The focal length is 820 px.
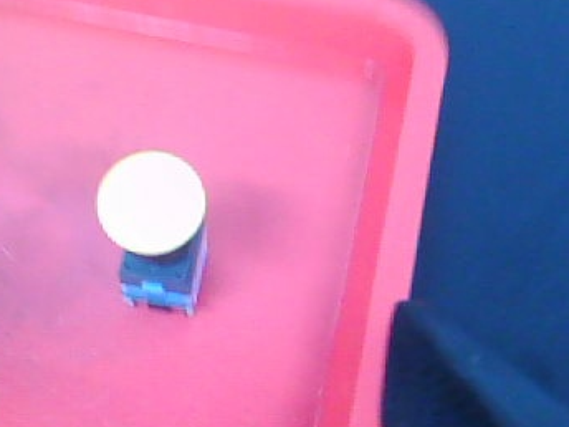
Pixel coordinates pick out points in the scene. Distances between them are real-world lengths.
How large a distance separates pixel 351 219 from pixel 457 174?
0.054 meters

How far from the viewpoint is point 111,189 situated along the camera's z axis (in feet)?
0.959

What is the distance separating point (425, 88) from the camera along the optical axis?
36.9 cm

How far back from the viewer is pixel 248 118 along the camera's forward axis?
39.5 cm

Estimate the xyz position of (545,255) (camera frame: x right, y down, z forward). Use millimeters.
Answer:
(111, 18, 373)

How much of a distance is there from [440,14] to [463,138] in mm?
74

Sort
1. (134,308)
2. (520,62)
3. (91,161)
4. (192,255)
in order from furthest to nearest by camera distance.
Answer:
(520,62) > (91,161) > (134,308) > (192,255)

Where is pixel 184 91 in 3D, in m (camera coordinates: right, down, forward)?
(-0.049, -0.060, 0.399)

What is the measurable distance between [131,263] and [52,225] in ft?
0.225

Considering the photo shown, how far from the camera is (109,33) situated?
41.1cm

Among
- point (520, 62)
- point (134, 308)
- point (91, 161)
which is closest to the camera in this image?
point (134, 308)

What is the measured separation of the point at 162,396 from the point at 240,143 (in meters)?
0.124

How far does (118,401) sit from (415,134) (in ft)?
0.551

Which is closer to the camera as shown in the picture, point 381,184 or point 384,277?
point 384,277

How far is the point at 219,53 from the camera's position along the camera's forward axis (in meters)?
0.409

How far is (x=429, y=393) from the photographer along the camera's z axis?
99 mm

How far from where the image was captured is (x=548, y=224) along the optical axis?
0.379 meters

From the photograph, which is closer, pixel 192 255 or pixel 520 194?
pixel 192 255

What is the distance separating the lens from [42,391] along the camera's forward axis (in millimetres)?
335

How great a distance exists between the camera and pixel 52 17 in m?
0.414

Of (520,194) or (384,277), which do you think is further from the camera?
(520,194)

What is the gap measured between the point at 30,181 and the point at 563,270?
24.0 cm

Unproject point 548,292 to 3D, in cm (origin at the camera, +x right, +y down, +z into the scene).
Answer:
(11.0, 3.3, 36.7)
